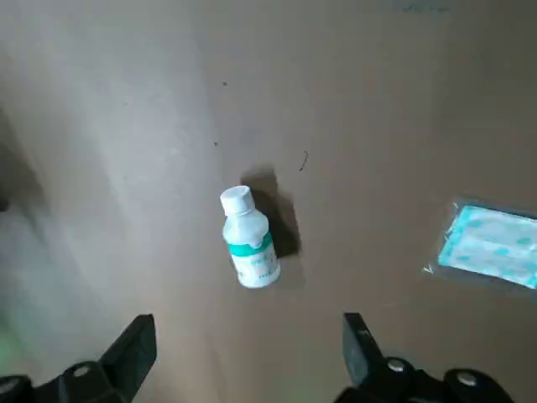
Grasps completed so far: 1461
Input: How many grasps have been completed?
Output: 1461 grasps
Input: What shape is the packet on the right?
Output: The packet is flat and rectangular.
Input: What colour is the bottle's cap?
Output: The bottle's cap is white.
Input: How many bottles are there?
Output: There is one bottle.
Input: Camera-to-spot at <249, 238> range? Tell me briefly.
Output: Roughly 30.6 cm.
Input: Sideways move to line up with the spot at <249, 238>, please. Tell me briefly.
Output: Estimate: 1.1 cm to the left.
